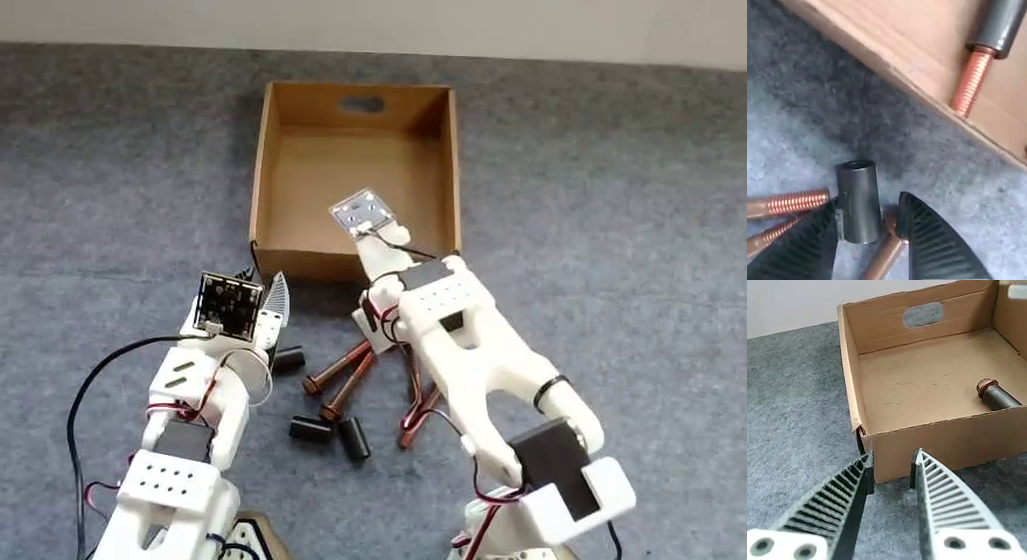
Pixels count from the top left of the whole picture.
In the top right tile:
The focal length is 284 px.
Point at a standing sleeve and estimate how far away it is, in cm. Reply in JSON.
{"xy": [857, 186], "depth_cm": 10.9}
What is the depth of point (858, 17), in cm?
11.5
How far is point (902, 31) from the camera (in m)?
0.117
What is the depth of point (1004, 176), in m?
0.135
